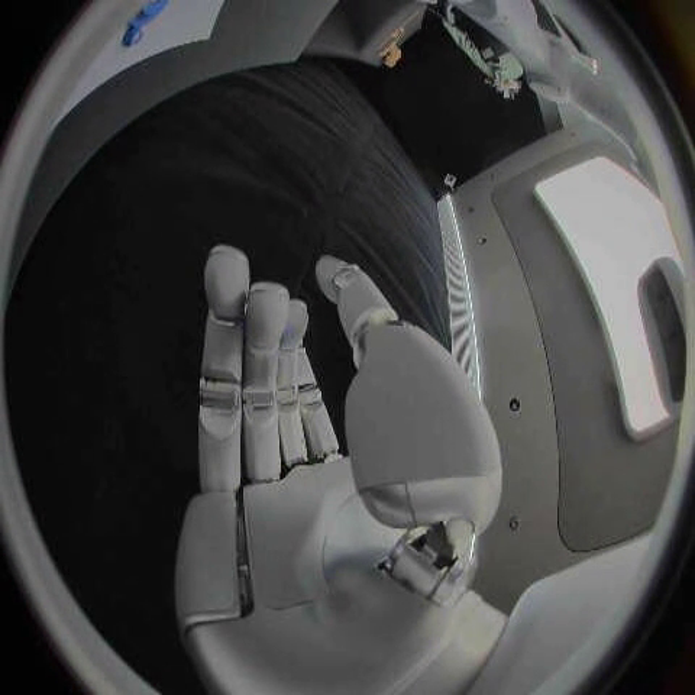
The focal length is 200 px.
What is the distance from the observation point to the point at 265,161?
66.6 cm

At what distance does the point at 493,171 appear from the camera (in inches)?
67.19

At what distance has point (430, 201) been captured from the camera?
2.219 metres

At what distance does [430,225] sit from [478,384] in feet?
4.857

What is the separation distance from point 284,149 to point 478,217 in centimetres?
225.3

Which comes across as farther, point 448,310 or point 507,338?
point 448,310

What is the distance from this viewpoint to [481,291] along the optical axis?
1605 millimetres

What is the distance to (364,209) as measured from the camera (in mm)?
1088

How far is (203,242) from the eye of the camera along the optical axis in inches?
19.31

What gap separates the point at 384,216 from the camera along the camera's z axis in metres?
1.239

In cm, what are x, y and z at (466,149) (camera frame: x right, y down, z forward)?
(168.0, -213.0, 179.0)

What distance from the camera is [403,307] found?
1179 mm

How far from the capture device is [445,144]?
6.139 ft

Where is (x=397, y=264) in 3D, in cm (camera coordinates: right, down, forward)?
(36.9, -44.4, 122.9)

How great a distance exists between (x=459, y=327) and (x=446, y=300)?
30.1cm

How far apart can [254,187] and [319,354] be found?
59.0 cm

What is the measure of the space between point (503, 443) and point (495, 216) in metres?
1.892

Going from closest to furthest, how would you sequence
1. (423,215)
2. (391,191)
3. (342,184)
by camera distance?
(342,184), (391,191), (423,215)

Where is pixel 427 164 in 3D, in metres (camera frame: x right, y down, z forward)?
(1.244, -2.127, 2.203)

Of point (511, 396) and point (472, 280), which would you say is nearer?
point (511, 396)

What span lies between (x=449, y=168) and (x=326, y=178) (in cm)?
242.5

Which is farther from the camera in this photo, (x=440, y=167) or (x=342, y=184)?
(x=440, y=167)

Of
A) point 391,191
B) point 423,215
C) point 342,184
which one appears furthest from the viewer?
point 423,215
